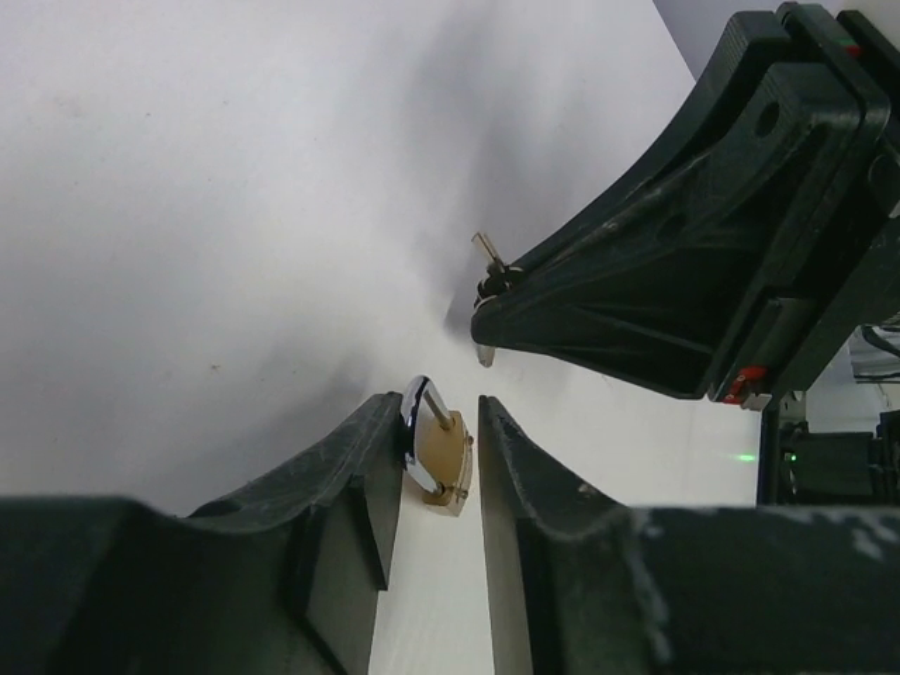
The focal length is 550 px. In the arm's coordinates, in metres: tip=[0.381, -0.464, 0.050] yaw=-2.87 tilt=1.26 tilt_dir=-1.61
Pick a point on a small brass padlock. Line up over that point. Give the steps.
Small brass padlock: pixel (439, 453)
Where the gripper would land: (362, 413)
Error right in the picture ≈ 0.014 m
Error up in the picture ≈ -0.012 m
Picture right, in the arm's axes = (cos(yaw), sin(yaw)) = (cos(-2.87), sin(-2.87)) = (-0.963, -0.268)
Picture up, in the arm's axes = (-sin(yaw), cos(yaw)) = (0.268, -0.963)
Move = error right × picture right + error up × picture up = 0.014 × (-0.963, -0.268) + (-0.012) × (0.268, -0.963) = (-0.017, 0.008) m
Target = tip + move = (0.381, -0.464) + (-0.017, 0.008) = (0.364, -0.456) m
Distance to move = √((-0.017)² + 0.008²) = 0.019 m
Lined up already (within 0.02 m)? 0.019 < 0.02, so yes
